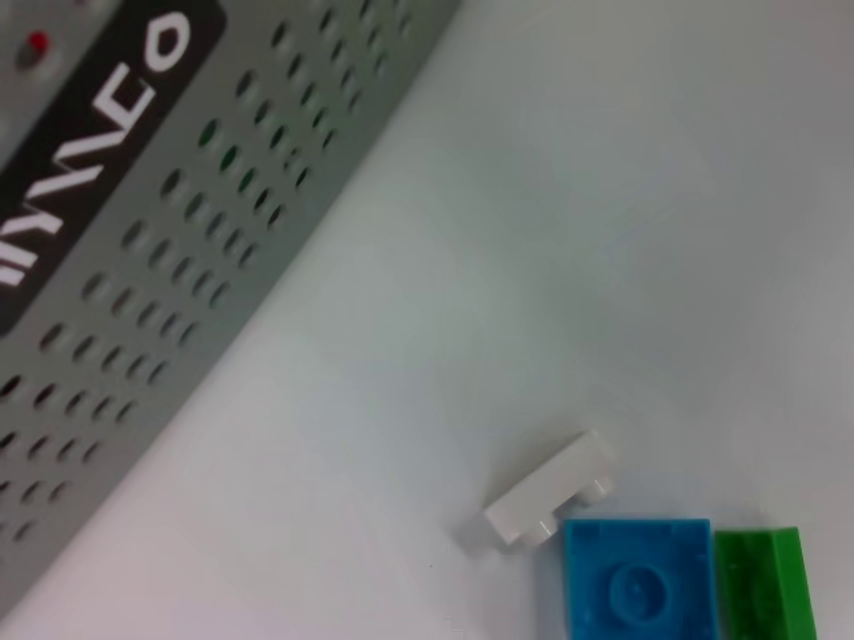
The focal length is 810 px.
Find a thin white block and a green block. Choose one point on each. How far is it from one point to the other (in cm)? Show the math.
Thin white block: pixel (547, 492), depth ~ 18.4 cm
Green block: pixel (761, 582), depth ~ 17.8 cm
Difference across the image ~ 4.9 cm
Depth difference = 18.4 - 17.8 = 0.6 cm
Total distance = sqrt(difference across the image**2 + depth difference**2) = sqrt(4.9**2 + 0.6**2) = 4.9 cm
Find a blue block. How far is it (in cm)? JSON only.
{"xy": [639, 582], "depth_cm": 18.4}
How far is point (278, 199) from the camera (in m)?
0.169
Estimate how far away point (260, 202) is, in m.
0.162
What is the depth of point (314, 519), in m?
0.199
